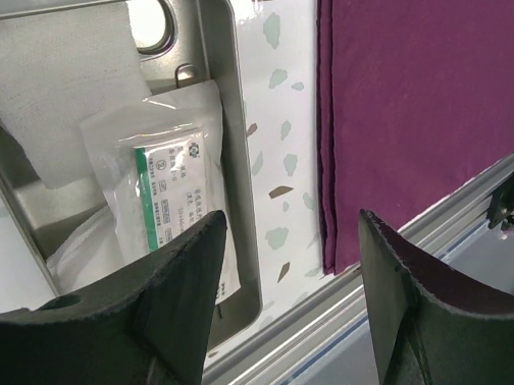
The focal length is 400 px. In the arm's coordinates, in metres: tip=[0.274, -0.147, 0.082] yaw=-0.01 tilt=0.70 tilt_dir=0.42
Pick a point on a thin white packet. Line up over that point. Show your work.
Thin white packet: at (155, 148)
Spot straight below the gripper: (223, 150)
Error right in the image ≈ -0.030 m
Error up in the image ≈ 0.014 m
Image right, in the arm's axes = (cos(yaw), sin(yaw)) = (cos(-0.01), sin(-0.01)) = (1.000, -0.010)
Image up, in the arm's axes = (-sin(yaw), cos(yaw)) = (0.010, 1.000)
Move = error right × image right + error up × image up = -0.030 × (1.000, -0.010) + 0.014 × (0.010, 1.000) = (-0.030, 0.014) m
Goal = tip + move = (0.274, -0.147) + (-0.030, 0.014) = (0.244, -0.133) m
Distance to move = √((-0.030)² + 0.014²) = 0.033 m
Lined up before moving (within 0.02 m)? 0.033 ≥ 0.02, so no
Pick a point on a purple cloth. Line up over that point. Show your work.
Purple cloth: at (458, 7)
Spot straight below the gripper: (223, 150)
Error right in the image ≈ 0.191 m
Error up in the image ≈ 0.037 m
Image right, in the arm's axes = (cos(yaw), sin(yaw)) = (cos(-0.01), sin(-0.01)) = (1.000, -0.010)
Image up, in the arm's axes = (-sin(yaw), cos(yaw)) = (0.010, 1.000)
Move = error right × image right + error up × image up = 0.191 × (1.000, -0.010) + 0.037 × (0.010, 1.000) = (0.191, 0.035) m
Goal = tip + move = (0.274, -0.147) + (0.191, 0.035) = (0.465, -0.112) m
Distance to move = √(0.191² + 0.035²) = 0.194 m
Lined up before moving (within 0.02 m)? 0.194 ≥ 0.02, so no
